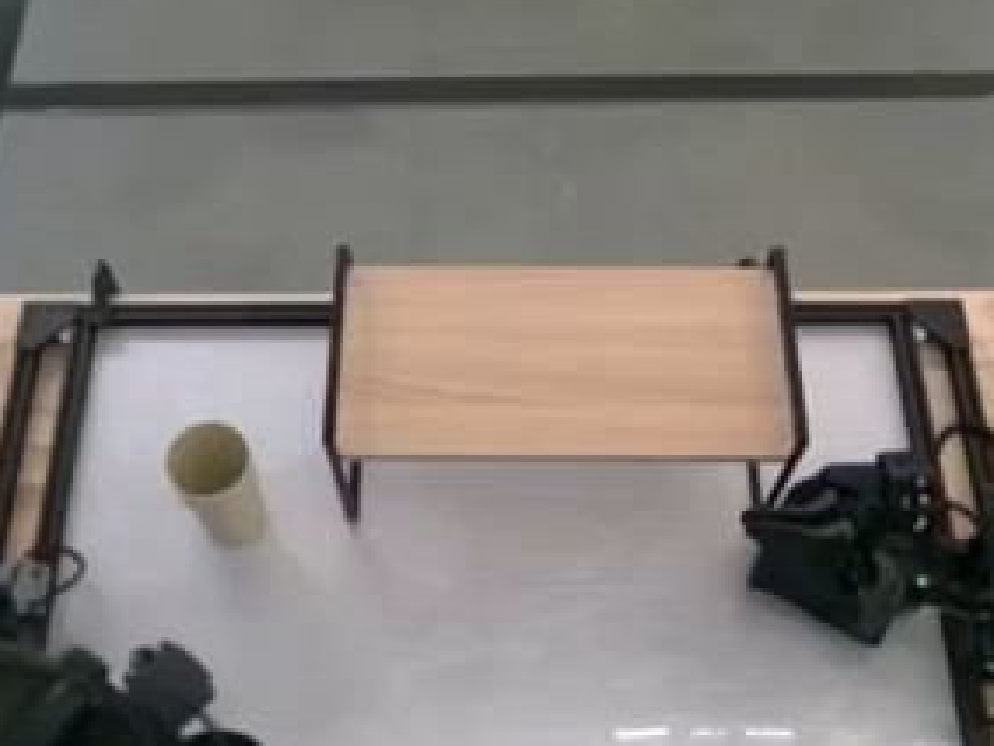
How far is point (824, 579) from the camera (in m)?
0.832
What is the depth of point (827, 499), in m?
0.869
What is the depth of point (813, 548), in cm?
83.8
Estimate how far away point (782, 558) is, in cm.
84.4
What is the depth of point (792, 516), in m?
0.867
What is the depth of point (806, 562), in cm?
84.2
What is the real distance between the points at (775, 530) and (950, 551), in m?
0.132
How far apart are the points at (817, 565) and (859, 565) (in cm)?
3.5
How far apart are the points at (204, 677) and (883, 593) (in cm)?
49.4
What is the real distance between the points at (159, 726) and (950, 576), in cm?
59.6
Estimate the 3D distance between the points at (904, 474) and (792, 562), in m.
0.103
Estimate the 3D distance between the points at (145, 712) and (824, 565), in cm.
51.6
